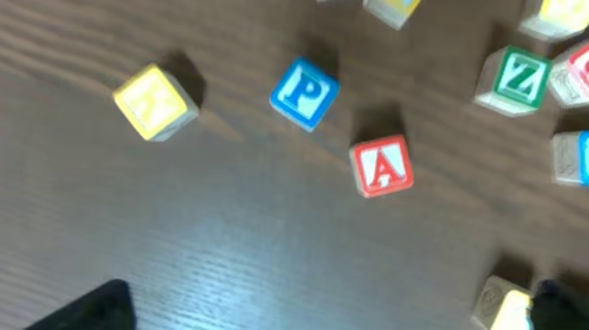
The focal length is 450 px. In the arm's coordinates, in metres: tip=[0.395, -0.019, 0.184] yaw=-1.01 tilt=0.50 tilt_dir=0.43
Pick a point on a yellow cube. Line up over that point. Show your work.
Yellow cube: pixel (153, 101)
Going straight down, the gripper lands at: (305, 213)
Error right in the image ≈ -0.086 m
Error up in the image ≈ 0.064 m
Image right, in the arm's axes = (cos(yaw), sin(yaw)) = (cos(-1.01), sin(-1.01)) = (0.532, -0.847)
Image up, in the arm's axes = (-sin(yaw), cos(yaw)) = (0.847, 0.532)
Move = error right * image right + error up * image up = -0.086 * (0.532, -0.847) + 0.064 * (0.847, 0.532) = (0.008, 0.107) m
Target = tip + move = (0.395, -0.019) + (0.008, 0.107) = (0.403, 0.088) m
Distance to move = sqrt(0.008^2 + 0.107^2) = 0.107 m
Lined up before moving (within 0.02 m)? 0.107 >= 0.02, so no
